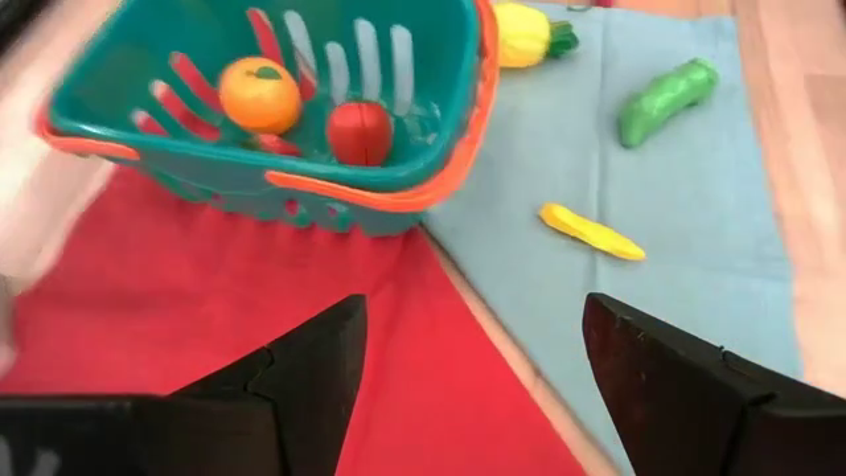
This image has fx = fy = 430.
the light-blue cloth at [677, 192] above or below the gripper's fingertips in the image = above
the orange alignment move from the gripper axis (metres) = left 0.122 and up 0.053
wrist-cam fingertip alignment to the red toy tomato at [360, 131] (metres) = left 0.054 and up 0.029
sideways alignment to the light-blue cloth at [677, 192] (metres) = right 0.159
